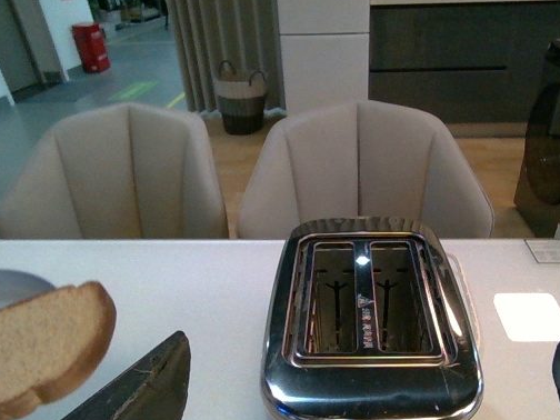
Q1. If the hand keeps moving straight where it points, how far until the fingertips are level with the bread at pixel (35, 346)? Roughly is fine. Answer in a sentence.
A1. In the pointing direction, the distance still to close between the jaws and the bread at pixel (35, 346) is 0.11 m.

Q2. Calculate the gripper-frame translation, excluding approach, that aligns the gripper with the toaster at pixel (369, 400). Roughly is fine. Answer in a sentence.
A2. The planar move that aligns the end effector with the toaster at pixel (369, 400) is 0.01 m to the right and 0.14 m down.

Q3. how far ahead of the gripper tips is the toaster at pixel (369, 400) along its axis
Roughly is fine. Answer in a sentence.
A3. Along the gripper's pointing direction, the toaster at pixel (369, 400) lies ahead of the fingertips by 0.11 m.

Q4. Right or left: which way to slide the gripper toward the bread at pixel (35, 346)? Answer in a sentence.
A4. To center on the bread at pixel (35, 346), the arm must translate left.

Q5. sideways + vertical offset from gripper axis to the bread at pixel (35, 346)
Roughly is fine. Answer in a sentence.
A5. The gripper should go 0.18 m to the left and 0.10 m down.

